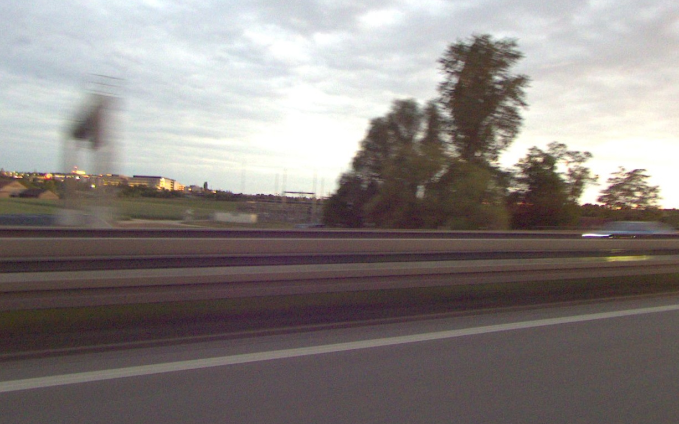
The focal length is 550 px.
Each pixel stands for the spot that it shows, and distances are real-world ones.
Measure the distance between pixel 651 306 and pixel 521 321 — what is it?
12.3ft

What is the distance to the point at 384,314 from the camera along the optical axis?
8228 millimetres

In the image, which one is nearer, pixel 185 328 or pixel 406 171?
pixel 185 328

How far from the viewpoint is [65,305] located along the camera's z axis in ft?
18.3

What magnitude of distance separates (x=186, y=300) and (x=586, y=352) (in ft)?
15.8

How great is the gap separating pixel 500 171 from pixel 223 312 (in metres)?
74.9

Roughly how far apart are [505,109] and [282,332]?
7403 centimetres

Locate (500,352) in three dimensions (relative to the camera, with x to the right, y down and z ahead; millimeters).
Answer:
(1838, 1569, 6481)

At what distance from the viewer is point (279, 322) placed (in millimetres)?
7243

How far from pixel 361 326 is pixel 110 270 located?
12.4 feet

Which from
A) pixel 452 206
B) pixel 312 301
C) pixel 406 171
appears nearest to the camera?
pixel 312 301

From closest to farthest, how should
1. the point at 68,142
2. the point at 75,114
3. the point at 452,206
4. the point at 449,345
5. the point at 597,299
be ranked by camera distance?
the point at 449,345
the point at 597,299
the point at 75,114
the point at 68,142
the point at 452,206

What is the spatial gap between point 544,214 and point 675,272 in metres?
71.5

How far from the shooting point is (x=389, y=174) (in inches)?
3045

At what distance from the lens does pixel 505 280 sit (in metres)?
9.85

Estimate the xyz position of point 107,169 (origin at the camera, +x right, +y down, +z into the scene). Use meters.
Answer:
(-11.85, -2.10, 26.91)

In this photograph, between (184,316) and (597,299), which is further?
(597,299)

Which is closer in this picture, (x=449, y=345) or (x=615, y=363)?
(x=615, y=363)

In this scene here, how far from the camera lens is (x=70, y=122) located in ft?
136

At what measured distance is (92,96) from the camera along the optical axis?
2829 centimetres

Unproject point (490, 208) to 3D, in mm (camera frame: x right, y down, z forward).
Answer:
(19584, -342, 73458)

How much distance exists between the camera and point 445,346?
675 cm

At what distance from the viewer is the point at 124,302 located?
597 centimetres
